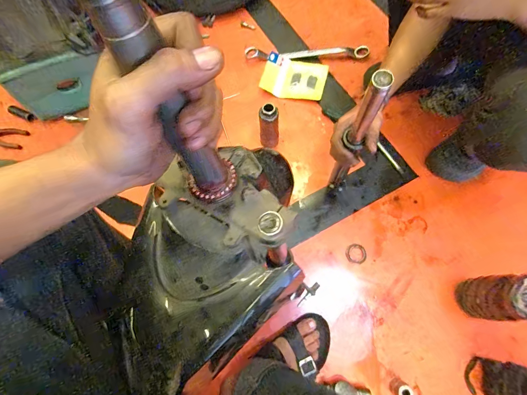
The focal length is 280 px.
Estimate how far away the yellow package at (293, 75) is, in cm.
90.4
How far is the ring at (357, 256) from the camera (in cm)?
71.1
